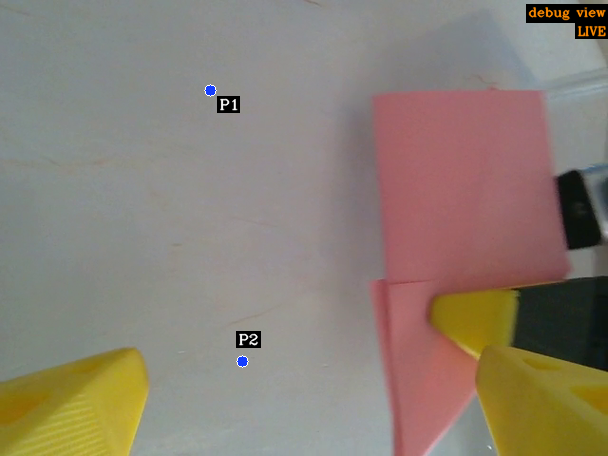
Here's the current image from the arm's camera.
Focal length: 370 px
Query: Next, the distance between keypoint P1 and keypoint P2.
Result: 0.125 m
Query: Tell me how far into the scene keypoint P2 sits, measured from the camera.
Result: 0.177 m
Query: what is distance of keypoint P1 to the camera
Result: 0.162 m
